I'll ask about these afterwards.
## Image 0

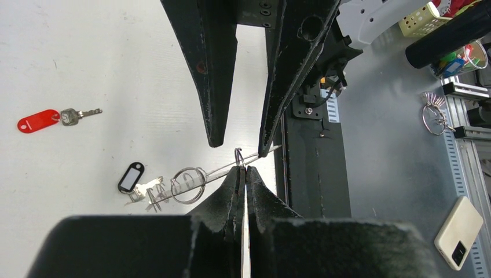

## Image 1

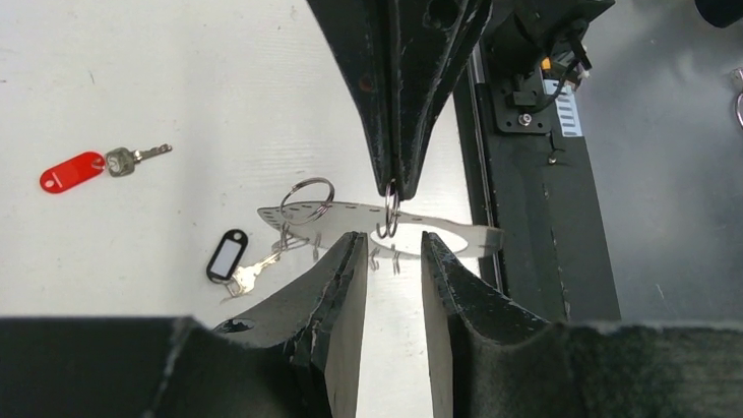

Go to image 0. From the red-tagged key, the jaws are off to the right as seen in the photo.
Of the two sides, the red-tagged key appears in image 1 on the left.
